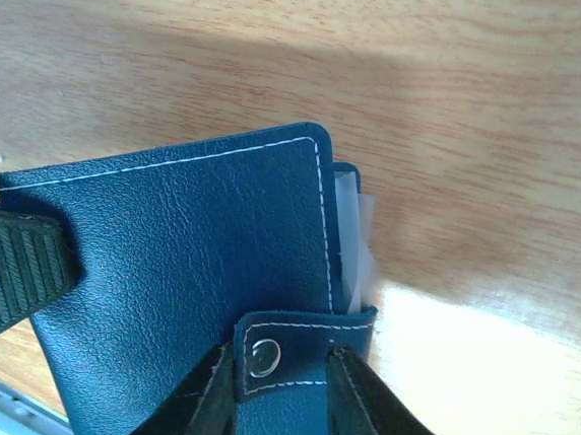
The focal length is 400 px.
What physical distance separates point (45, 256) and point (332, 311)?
0.200 ft

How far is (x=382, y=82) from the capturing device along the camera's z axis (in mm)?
108

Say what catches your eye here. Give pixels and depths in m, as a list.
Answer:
- card holder [181, 258]: 0.083 m

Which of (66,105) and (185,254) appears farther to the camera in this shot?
(66,105)

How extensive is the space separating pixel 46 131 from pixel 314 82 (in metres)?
0.108

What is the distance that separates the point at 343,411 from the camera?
0.223 ft

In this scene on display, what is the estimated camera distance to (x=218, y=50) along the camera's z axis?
4.75 inches

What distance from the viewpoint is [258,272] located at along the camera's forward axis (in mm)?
84

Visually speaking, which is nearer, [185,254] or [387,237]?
[185,254]

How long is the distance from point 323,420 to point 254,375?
0.85 inches

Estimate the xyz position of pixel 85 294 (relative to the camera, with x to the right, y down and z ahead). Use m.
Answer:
(-0.045, 0.017, 0.087)

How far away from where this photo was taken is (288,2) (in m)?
0.111

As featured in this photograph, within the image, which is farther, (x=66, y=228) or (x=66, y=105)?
(x=66, y=105)

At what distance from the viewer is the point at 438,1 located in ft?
0.326

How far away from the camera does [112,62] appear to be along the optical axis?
0.134 meters

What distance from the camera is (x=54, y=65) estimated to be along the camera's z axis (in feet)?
0.465

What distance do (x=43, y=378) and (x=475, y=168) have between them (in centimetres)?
21.5

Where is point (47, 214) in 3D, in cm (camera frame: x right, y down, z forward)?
(-5.2, -0.1, 8.4)
